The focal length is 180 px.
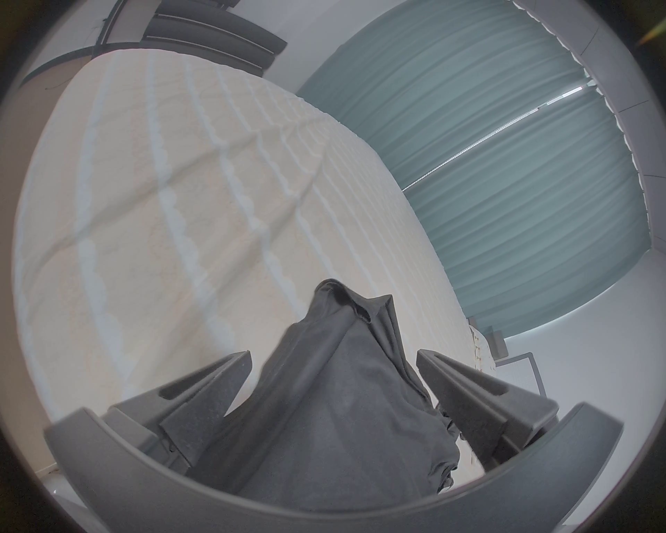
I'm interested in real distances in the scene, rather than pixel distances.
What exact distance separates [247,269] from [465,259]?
64.72 inches

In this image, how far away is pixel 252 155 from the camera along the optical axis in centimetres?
20.9

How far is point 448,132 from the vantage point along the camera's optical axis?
1038 mm

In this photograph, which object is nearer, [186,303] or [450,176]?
[186,303]

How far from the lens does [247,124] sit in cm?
22.6

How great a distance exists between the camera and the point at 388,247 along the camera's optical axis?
42.7cm

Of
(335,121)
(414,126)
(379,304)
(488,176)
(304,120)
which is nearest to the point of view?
(379,304)

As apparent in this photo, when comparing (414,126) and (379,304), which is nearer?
(379,304)

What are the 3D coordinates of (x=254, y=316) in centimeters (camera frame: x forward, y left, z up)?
(14.0, 6.5, -4.1)

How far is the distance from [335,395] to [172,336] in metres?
0.15

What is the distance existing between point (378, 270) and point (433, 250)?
0.93 m

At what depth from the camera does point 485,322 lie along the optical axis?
136.8 centimetres

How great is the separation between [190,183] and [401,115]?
5.601 ft

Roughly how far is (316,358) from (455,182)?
5.211ft

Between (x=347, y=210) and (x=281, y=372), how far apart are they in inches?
11.70

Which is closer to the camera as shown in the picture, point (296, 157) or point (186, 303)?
point (186, 303)

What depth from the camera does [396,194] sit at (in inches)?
35.55

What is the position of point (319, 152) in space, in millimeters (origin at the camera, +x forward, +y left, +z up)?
(366, 30, 259)

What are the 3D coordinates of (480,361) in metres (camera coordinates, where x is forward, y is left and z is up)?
(0.858, -0.944, -0.600)

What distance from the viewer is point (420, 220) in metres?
1.40

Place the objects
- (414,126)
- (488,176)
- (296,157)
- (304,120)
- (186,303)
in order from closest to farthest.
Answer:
(186,303) → (296,157) → (304,120) → (488,176) → (414,126)

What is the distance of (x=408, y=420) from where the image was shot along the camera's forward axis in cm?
20.1

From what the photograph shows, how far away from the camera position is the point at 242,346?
0.12 metres
